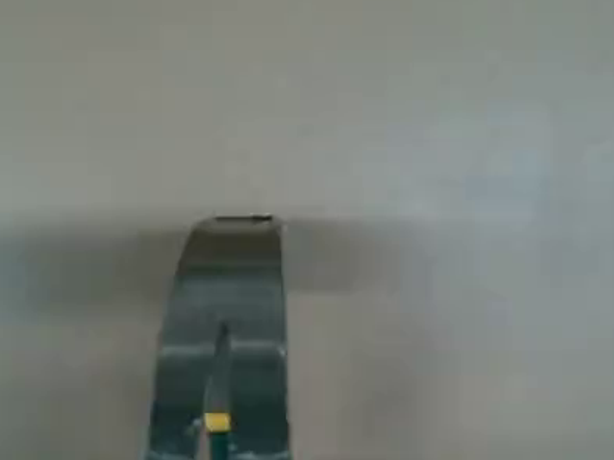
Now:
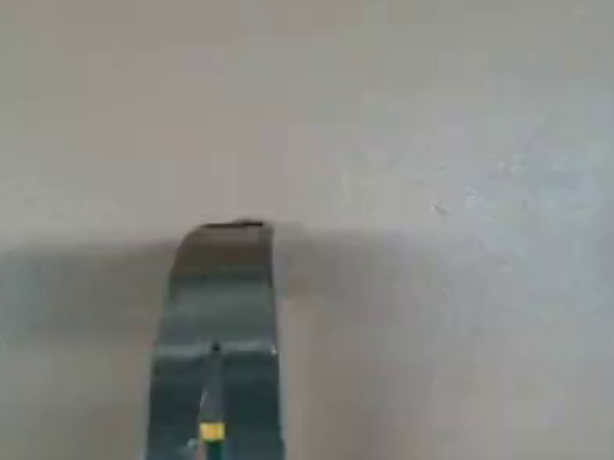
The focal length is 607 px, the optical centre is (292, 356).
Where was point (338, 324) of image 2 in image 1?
[338, 308]
